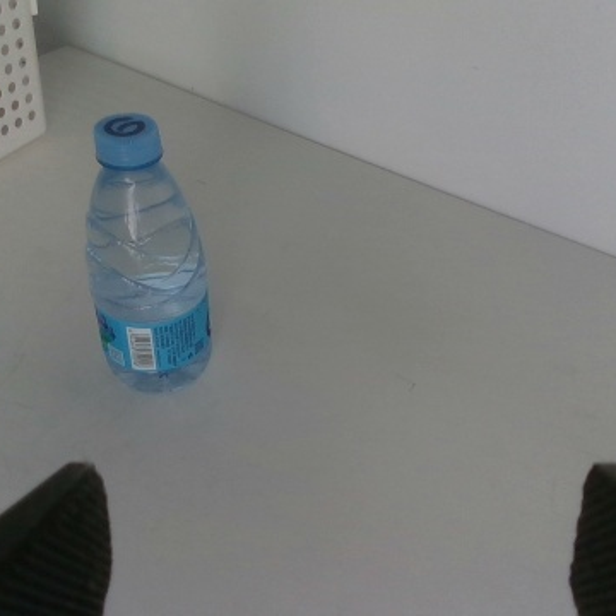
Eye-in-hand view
hand lined up w/ the bottle to within 5 centimetres? True or false? -> False.
What is the forward (approach-axis) distance from the jaw tips to the bottle? Use cm. Don't use digits. -> Twenty-nine centimetres.
